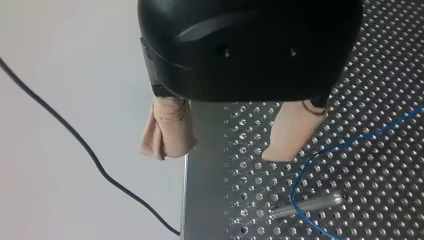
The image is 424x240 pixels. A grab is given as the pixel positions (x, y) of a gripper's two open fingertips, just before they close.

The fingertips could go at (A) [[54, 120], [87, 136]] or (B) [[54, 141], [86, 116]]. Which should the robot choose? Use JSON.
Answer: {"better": "B", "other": "finger_hits_object"}

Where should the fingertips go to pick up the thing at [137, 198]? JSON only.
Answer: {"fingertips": [[83, 165], [105, 146]]}

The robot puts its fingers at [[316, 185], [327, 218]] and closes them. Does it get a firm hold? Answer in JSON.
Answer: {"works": true}

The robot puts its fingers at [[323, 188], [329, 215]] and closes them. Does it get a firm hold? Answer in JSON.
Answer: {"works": true}

